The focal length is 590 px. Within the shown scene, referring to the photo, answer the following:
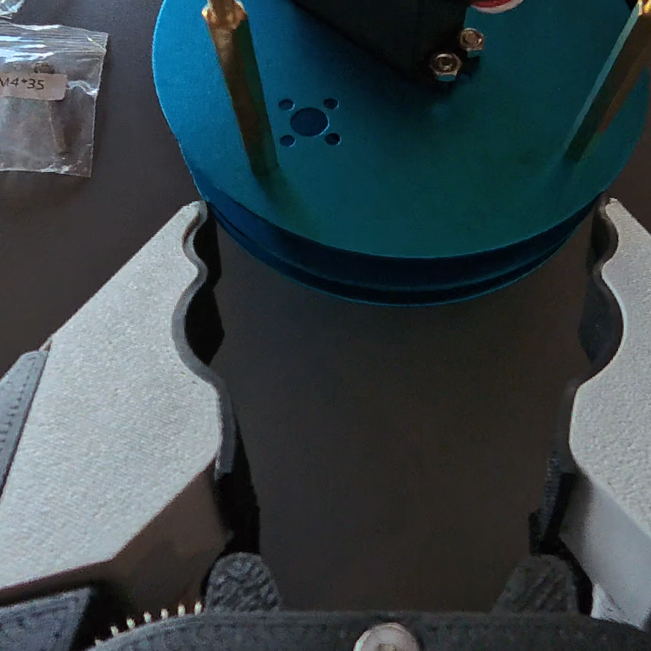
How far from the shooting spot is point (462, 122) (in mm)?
124

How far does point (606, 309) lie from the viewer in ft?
0.303

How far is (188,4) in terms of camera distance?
137 mm

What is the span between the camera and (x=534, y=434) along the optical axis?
159 mm

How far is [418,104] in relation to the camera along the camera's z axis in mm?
126

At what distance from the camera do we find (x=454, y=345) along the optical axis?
0.169 m

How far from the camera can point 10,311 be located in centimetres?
17.9

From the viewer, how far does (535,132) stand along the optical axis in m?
0.123

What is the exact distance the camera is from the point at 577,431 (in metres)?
0.073
